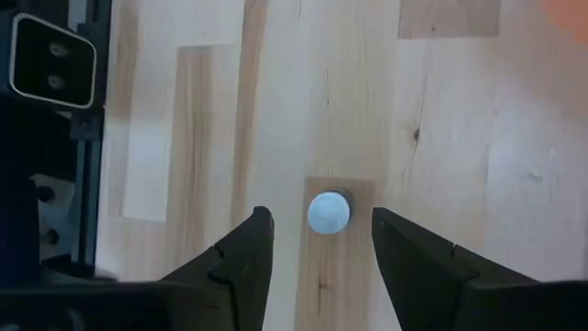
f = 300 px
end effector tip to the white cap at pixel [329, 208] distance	13 millimetres
